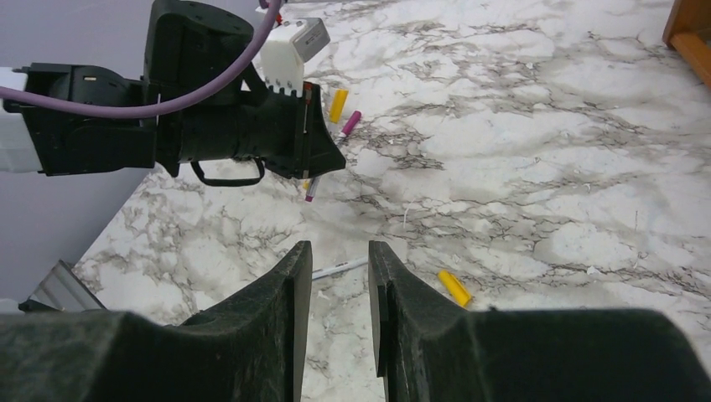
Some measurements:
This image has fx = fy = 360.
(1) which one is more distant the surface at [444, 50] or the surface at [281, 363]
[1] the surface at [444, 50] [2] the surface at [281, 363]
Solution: 1
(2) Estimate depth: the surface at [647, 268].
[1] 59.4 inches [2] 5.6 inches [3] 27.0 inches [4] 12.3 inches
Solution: 4
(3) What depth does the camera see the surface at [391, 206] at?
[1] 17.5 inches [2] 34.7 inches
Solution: 1
